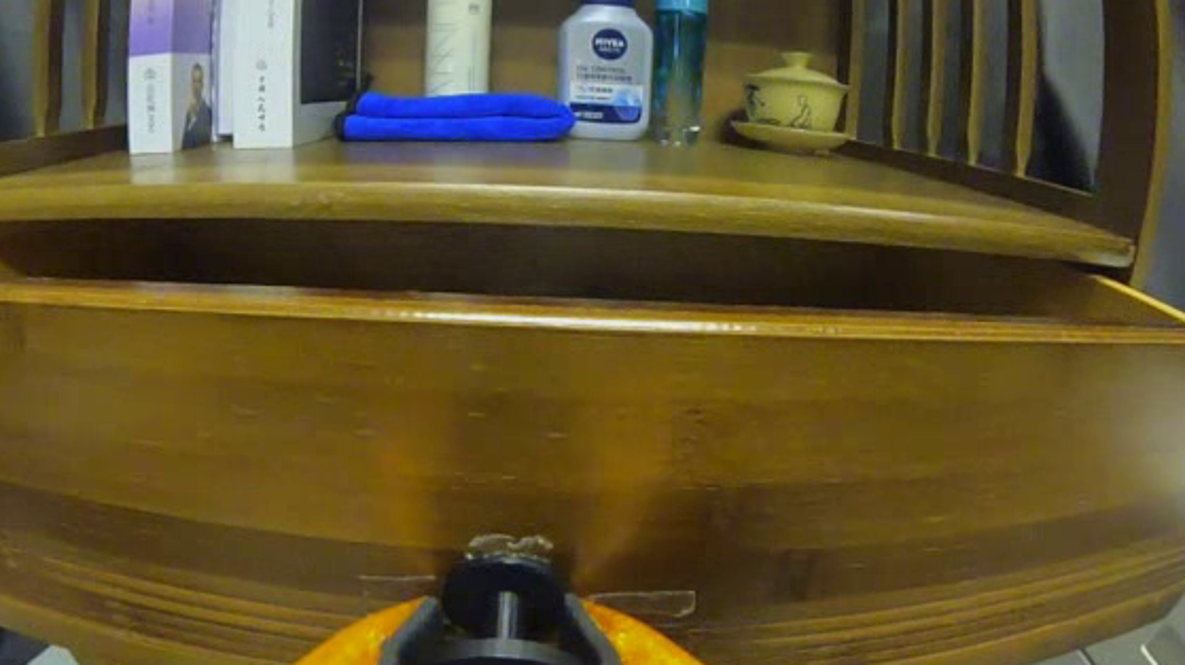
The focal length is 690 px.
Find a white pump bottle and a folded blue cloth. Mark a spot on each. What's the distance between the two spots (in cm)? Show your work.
White pump bottle: at (458, 1), depth ≈ 40.8 cm
Folded blue cloth: at (454, 117), depth ≈ 38.8 cm
Gap in the image plane ≈ 10.6 cm
Depth gap = 40.8 - 38.8 = 2.0 cm
Total distance = √(gap in the image plane² + depth gap²) = √(10.6² + 2.0²) = 10.8 cm
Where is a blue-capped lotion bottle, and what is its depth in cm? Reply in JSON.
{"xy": [605, 58], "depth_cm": 41.5}
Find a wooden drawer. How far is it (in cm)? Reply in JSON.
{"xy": [524, 430], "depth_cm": 12.2}
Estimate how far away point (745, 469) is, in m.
0.124
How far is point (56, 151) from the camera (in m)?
0.311
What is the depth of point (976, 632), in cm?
14.1
